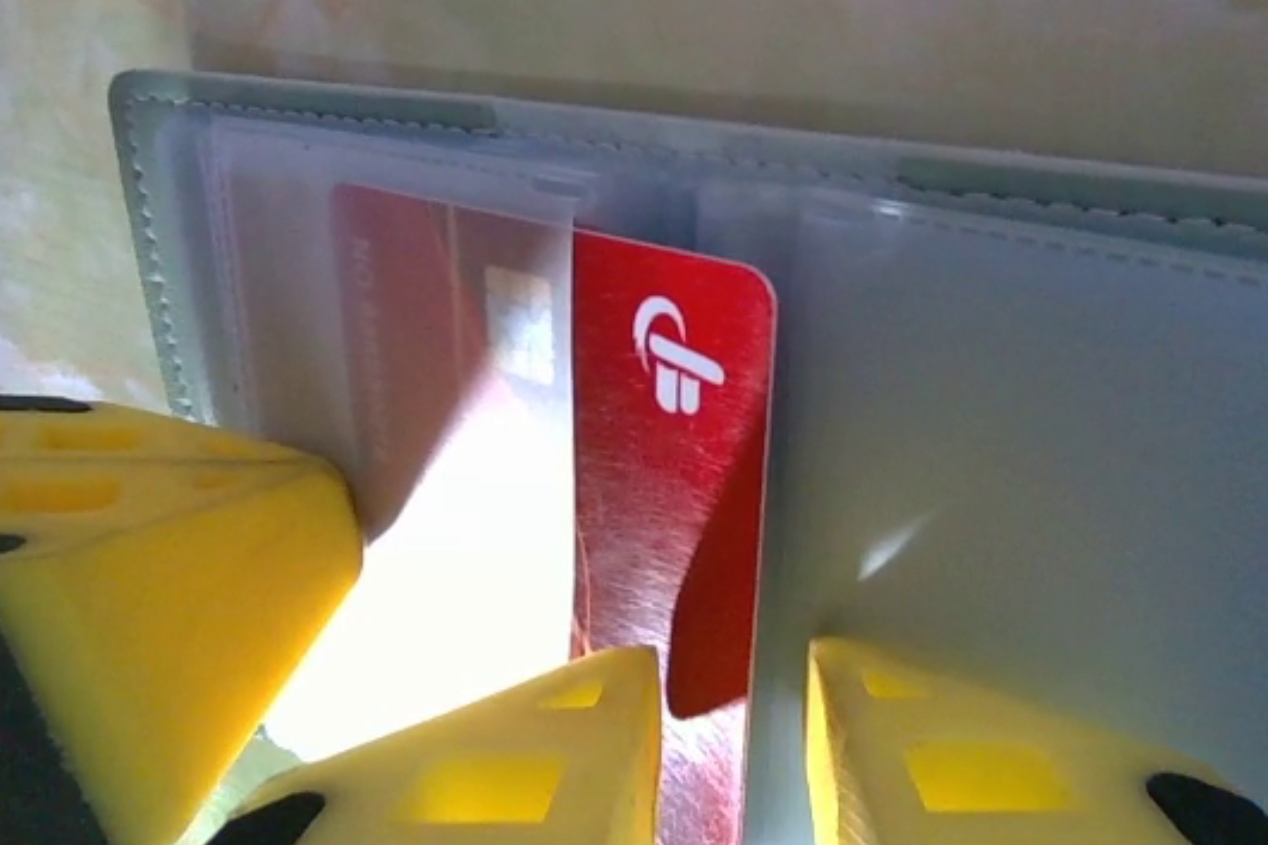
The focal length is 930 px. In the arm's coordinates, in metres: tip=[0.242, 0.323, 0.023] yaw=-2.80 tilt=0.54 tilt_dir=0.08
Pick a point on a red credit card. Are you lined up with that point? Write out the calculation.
Red credit card: at (674, 466)
Spot straight below the gripper: (764, 650)
Gap right in the picture ~ -0.010 m
Gap up in the picture ~ 0.019 m
Picture right, in the arm's axes = (cos(yaw), sin(yaw)) = (cos(-2.80), sin(-2.80)) = (-0.942, -0.335)
Picture up, in the arm's axes = (-sin(yaw), cos(yaw)) = (0.335, -0.942)
Move = gap right * picture right + gap up * picture up = -0.010 * (-0.942, -0.335) + 0.019 * (0.335, -0.942) = (0.016, -0.015) m
Goal = tip + move = (0.242, 0.323) + (0.016, -0.015) = (0.258, 0.308) m
Distance to move = sqrt(0.016**2 + (-0.015)**2) = 0.022 m
Lined up (within 0.02 m)? 0.022 >= 0.02, so no
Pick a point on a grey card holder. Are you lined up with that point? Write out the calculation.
Grey card holder: at (1140, 418)
Spot straight below the gripper: (764, 650)
Gap right in the picture ~ 0.034 m
Gap up in the picture ~ 0.033 m
Picture right, in the arm's axes = (cos(yaw), sin(yaw)) = (cos(-2.80), sin(-2.80)) = (-0.942, -0.335)
Picture up, in the arm's axes = (-sin(yaw), cos(yaw)) = (0.335, -0.942)
Move = gap right * picture right + gap up * picture up = 0.034 * (-0.942, -0.335) + 0.033 * (0.335, -0.942) = (-0.021, -0.042) m
Goal = tip + move = (0.242, 0.323) + (-0.021, -0.042) = (0.221, 0.281) m
Distance to move = sqrt((-0.021)**2 + (-0.042)**2) = 0.047 m
Lined up (within 0.02 m)? 0.047 >= 0.02, so no
